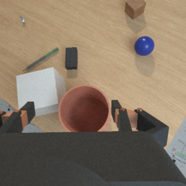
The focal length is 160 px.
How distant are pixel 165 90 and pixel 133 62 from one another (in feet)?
0.30

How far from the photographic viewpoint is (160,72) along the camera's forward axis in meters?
0.36

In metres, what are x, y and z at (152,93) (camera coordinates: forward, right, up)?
(0.349, 0.129, 0.000)

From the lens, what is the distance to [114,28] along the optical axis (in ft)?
1.29

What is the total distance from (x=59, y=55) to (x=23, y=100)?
15.5 cm

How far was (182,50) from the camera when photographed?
36.3 centimetres

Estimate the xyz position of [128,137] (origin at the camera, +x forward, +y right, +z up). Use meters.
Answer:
(0.090, 0.020, -0.025)

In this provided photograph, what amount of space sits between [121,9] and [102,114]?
272 millimetres

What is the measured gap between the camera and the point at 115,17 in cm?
40.0

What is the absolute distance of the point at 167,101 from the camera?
34.2 centimetres

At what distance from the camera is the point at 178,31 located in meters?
0.37

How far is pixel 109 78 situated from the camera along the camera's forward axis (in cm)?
36.6

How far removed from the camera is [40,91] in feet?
0.96
